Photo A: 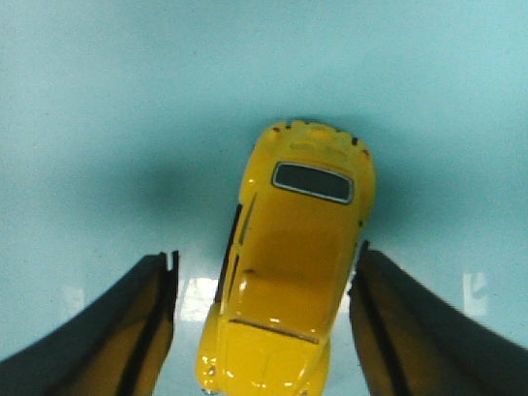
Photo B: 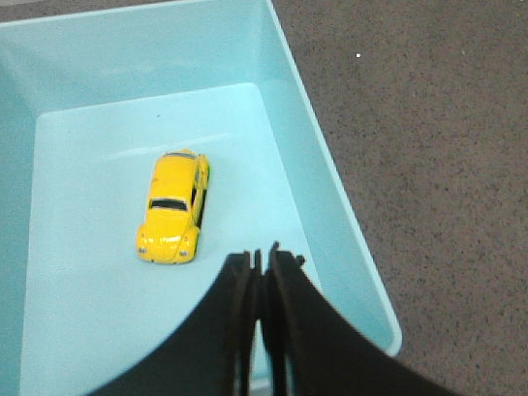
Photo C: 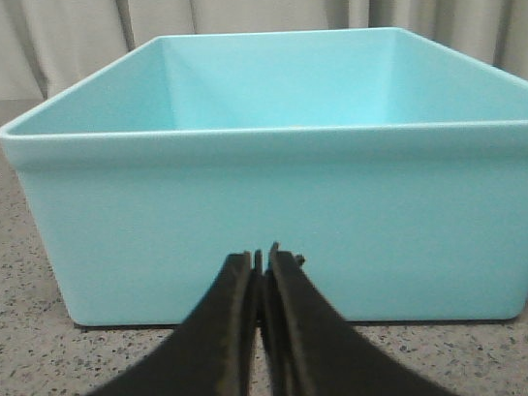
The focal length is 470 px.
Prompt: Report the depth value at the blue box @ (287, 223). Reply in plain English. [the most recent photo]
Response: The camera is 20.2 cm from the blue box @ (287, 223).

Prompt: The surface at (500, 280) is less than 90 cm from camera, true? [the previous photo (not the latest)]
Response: yes

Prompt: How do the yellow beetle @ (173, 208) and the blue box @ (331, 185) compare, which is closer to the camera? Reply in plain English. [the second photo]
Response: I'd say the blue box.

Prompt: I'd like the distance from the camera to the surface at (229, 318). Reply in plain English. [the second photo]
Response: Approximately 8.7 cm.

